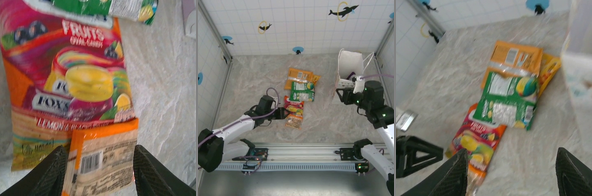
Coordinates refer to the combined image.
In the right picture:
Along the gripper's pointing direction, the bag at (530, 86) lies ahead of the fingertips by 28.9cm.
